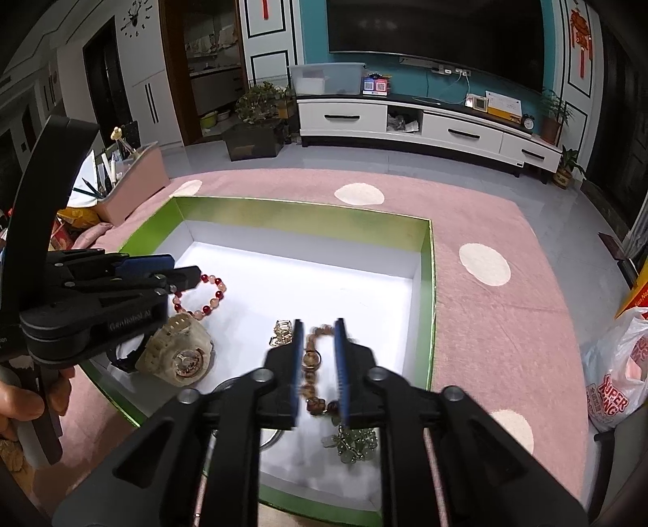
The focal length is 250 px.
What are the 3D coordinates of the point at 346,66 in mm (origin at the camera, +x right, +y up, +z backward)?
(162, 1238, -1207)

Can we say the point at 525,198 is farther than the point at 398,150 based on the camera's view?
No

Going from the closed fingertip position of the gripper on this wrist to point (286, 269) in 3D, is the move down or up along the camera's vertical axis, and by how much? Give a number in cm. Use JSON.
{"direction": "up", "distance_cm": 3.0}

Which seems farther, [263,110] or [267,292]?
[263,110]

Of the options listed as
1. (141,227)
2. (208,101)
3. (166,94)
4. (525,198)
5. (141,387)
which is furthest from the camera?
(208,101)

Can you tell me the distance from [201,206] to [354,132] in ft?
5.130

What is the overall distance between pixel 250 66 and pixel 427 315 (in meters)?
2.221

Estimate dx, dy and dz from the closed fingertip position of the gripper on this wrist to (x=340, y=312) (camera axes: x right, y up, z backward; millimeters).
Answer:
(17, -7, -88)

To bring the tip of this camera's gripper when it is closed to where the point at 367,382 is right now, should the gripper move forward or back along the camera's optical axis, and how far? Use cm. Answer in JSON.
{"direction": "back", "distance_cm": 5.4}

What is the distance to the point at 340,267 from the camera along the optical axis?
253 mm

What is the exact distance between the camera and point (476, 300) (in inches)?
8.39

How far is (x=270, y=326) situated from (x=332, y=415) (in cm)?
9.4

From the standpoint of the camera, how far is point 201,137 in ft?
7.746

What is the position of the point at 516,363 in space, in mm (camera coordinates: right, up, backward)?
(177, -91, -160)

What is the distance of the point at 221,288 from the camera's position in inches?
9.43

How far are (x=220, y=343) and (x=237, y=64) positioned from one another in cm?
415.0

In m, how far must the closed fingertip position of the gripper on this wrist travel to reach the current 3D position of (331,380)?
0.069

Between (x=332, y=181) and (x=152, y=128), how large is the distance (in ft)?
9.618

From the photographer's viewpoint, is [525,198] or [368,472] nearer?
[368,472]

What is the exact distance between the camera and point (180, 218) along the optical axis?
26.7cm

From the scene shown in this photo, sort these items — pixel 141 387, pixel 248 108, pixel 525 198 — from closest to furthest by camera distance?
1. pixel 141 387
2. pixel 525 198
3. pixel 248 108

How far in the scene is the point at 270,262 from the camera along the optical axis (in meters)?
0.265

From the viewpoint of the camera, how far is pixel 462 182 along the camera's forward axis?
50.67 inches

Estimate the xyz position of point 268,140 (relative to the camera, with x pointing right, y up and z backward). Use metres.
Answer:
(-0.356, 0.837, -1.524)

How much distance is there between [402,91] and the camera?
58.03 inches

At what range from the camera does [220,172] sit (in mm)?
445

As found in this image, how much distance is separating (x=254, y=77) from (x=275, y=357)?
2.216 m
